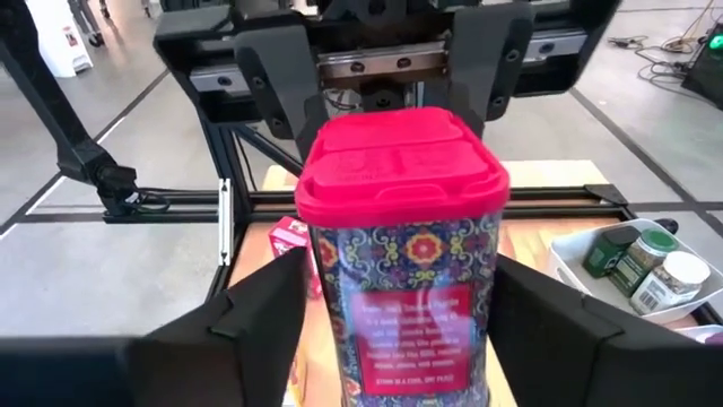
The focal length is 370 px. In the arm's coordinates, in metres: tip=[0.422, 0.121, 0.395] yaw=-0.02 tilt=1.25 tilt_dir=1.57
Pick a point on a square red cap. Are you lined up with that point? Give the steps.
Square red cap: at (402, 169)
Going straight down, the gripper lands at: (395, 263)
Gap right in the image: about 0.000 m
Gap up in the image: about -0.008 m, after correcting for the viewing angle (in raw pixels, the point is above the landing spot)
Image right, in the arm's axes = (cos(yaw), sin(yaw)) = (cos(-0.02), sin(-0.02)) = (1.000, -0.020)
Image up, in the arm's axes = (-sin(yaw), cos(yaw)) = (0.020, 1.000)
Move = gap right * image right + gap up * image up = 0.000 * (1.000, -0.020) + (-0.008) * (0.020, 1.000) = (0.000, -0.008) m
New position = tip + move = (0.422, 0.121) + (0.000, -0.008) = (0.422, 0.113) m
Distance to move = sqrt(0.000^2 + (-0.008)^2) = 0.008 m
Lined up (within 0.02 m)? 0.008 < 0.02, so yes
